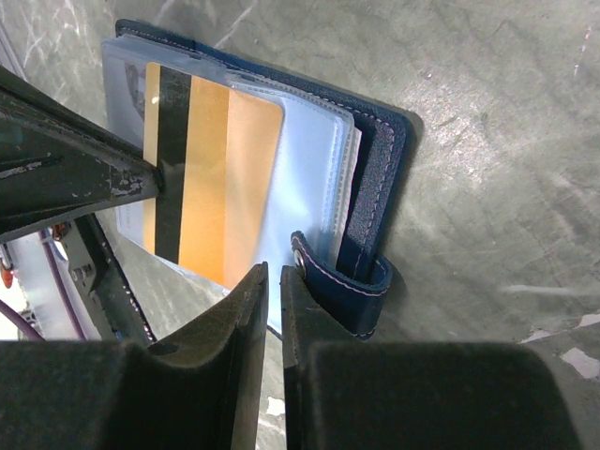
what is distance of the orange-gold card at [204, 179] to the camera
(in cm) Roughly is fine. Its depth is about 16 centimetres.
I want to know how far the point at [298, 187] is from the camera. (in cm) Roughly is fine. Looks like 13 centimetres.
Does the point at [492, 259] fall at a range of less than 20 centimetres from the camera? Yes
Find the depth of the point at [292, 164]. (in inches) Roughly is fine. The depth is 5 inches.
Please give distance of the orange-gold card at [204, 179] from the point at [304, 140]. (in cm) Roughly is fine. Around 5 centimetres.
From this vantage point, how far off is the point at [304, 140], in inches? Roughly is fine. 5 inches.
